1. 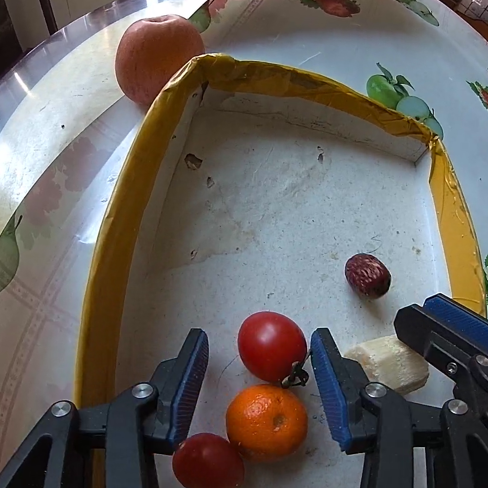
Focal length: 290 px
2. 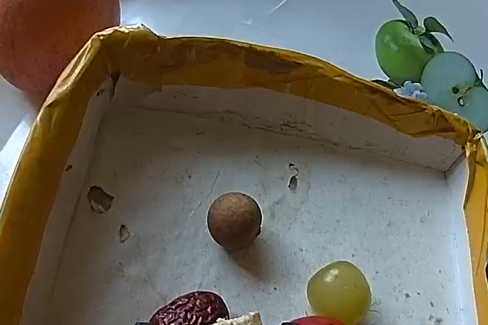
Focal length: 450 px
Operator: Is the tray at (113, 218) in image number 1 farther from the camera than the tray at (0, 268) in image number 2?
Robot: No.
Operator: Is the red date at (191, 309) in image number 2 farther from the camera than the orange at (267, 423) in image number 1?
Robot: Yes.
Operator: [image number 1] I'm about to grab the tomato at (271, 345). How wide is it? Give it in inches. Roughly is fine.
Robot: 1
